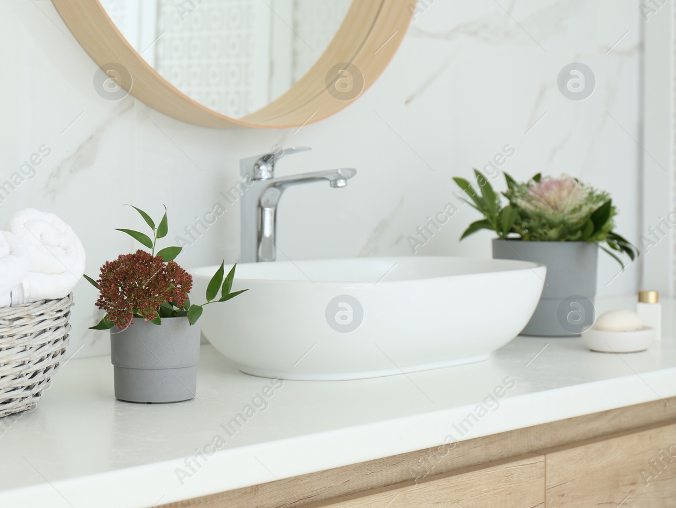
[request] What distance is there between the white vessel sink at pixel 369,315 and the potted plant at pixel 160,315?
[reply] Straight line: 28 cm.
[request] Tell me the distance between the camera and the white vessel sink.
[reply] 165 cm from the camera.
[request] Which is farther out, the soap dish or the potted plant at pixel 160,315?
[reply] Probably the soap dish.
[request] What's the distance from my viewpoint to the point at 484,104?
[reply] Looks like 239 cm.
[request] distance from camera to the point at 316,377?
[reply] About 170 cm.
[request] How far into the scene is the gray planter at pixel 558,284, counting from the camera?
[reply] Estimated at 206 cm.
